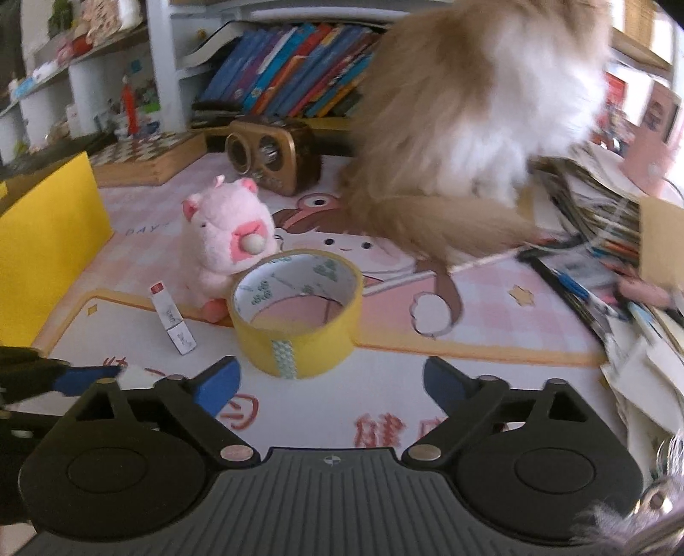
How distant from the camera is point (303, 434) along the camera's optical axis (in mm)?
170

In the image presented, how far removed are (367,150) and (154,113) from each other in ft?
1.815

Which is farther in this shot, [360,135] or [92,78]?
[92,78]

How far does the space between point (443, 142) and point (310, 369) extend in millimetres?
234

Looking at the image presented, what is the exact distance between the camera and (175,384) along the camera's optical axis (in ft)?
0.270

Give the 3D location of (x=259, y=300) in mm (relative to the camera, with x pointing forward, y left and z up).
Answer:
(232, 52, -12)

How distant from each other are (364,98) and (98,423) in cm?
37.9

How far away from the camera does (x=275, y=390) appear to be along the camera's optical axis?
0.627 feet

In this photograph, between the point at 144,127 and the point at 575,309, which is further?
the point at 144,127

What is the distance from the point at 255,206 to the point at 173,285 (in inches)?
5.21

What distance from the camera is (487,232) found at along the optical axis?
0.954 feet

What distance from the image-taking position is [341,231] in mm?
319

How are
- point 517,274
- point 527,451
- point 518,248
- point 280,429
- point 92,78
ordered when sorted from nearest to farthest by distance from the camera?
point 527,451
point 280,429
point 517,274
point 518,248
point 92,78

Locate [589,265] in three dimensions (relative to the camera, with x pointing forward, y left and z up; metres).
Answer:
(0.260, -0.279, 0.020)

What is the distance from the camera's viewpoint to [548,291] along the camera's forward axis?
0.824 ft

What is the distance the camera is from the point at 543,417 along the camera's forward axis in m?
0.060

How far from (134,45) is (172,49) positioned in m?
0.456

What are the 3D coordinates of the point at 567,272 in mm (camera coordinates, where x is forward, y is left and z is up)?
(255, -237, 11)

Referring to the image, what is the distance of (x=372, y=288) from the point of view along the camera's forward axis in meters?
0.258

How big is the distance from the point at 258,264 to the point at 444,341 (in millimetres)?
142

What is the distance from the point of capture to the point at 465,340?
21.7cm

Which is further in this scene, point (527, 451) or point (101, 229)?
point (101, 229)

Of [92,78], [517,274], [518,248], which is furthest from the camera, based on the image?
[92,78]
